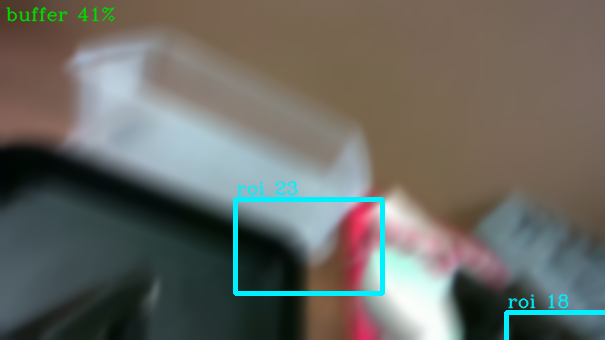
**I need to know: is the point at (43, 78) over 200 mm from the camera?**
yes

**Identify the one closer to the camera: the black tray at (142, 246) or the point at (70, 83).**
black tray at (142, 246)

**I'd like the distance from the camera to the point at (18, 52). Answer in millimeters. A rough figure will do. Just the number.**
425

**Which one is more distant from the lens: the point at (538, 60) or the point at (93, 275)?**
point at (538, 60)

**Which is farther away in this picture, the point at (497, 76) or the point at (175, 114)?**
point at (497, 76)

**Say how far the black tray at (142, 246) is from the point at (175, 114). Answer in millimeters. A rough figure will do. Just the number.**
123

